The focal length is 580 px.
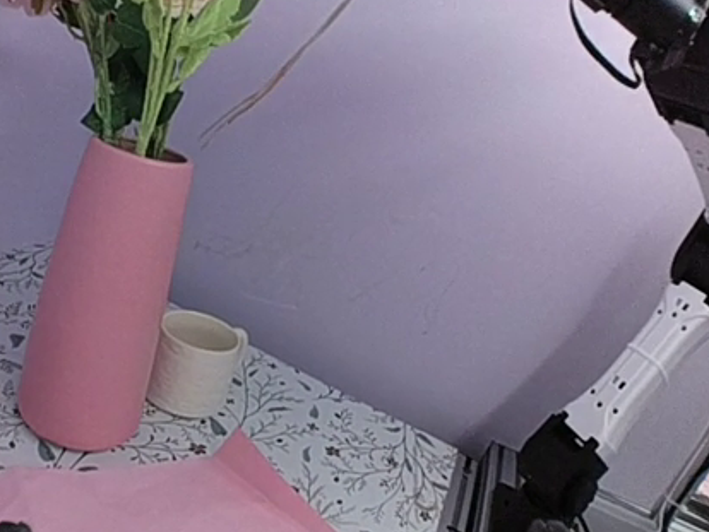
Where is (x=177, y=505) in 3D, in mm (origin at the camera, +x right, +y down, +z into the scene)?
(-149, 209, 460)

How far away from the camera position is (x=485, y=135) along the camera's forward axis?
2.433 ft

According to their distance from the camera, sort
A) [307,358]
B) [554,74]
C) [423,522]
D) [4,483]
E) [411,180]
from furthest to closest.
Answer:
[307,358], [411,180], [554,74], [423,522], [4,483]

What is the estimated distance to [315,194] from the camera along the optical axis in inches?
32.25

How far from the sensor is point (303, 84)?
794mm

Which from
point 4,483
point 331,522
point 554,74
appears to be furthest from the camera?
point 554,74

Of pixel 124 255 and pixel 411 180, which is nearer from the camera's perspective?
pixel 124 255

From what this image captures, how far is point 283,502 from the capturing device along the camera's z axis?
509 mm

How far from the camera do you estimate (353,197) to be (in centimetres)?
80.4

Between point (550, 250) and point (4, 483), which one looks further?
point (550, 250)

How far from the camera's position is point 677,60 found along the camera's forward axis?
35.2cm

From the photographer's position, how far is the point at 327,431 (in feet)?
2.209

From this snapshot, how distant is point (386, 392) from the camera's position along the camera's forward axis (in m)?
0.838

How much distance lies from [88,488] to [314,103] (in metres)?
0.579

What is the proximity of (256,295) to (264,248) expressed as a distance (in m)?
0.073

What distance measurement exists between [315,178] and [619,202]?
416 mm

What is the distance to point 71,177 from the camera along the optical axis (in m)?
0.839

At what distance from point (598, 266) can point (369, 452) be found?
1.247 ft

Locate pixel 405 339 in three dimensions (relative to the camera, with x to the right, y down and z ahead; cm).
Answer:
(7.2, 10.3, 81.8)

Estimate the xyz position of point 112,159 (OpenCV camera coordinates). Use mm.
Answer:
(-177, -79, 399)

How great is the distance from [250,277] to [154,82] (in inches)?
20.57

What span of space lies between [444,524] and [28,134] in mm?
736

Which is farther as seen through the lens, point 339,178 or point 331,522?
point 339,178
